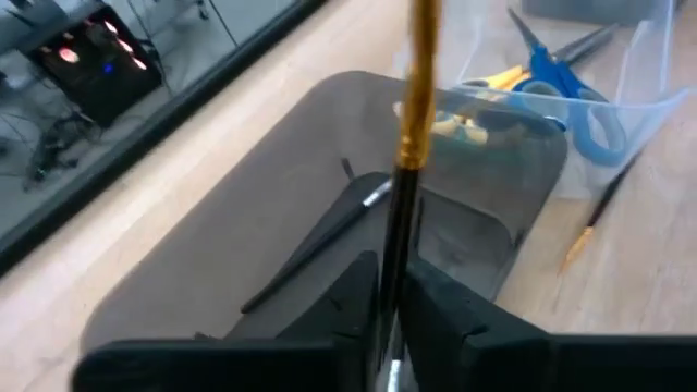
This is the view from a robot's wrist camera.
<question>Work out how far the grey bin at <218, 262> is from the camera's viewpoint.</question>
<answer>20.0 cm from the camera.</answer>
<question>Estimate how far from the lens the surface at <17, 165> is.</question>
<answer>It's roughly 208.0 cm from the lens.</answer>
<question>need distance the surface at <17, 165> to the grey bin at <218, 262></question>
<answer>Roughly 269.6 cm.</answer>
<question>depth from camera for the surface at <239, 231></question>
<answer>Approximately 20.5 cm.</answer>
